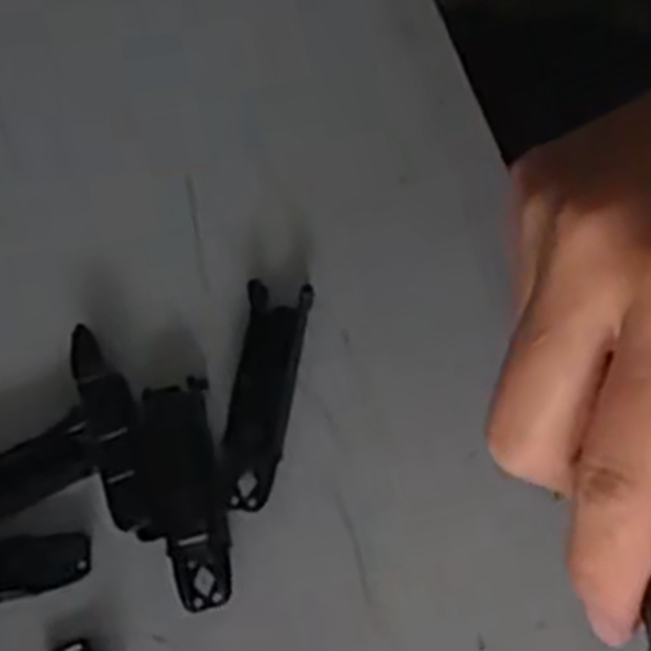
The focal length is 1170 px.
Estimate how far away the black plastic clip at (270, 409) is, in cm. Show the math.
Edge pixels: (265, 286), (228, 507)
Physical span ≈ 6.3 cm
Span in the image = √((265 − 228)² + (507 − 286)²) = 224 px
Depth = focal length × physical span / span in the image = 1170 × 6.3 / 224 = 32.9 cm
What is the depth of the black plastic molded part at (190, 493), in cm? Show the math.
Edge pixels: (166, 387), (200, 611)
Physical span ≈ 6.2 cm
Span in the image = √((200 − 166)² + (611 − 387)²) = 227 px
Depth = focal length × physical span / span in the image = 1170 × 6.2 / 227 = 32.0 cm
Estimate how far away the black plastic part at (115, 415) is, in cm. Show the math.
Edge pixels: (85, 325), (138, 530)
Physical span ≈ 5.9 cm
Span in the image = √((138 − 85)² + (530 − 325)²) = 212 px
Depth = focal length × physical span / span in the image = 1170 × 5.9 / 212 = 32.6 cm
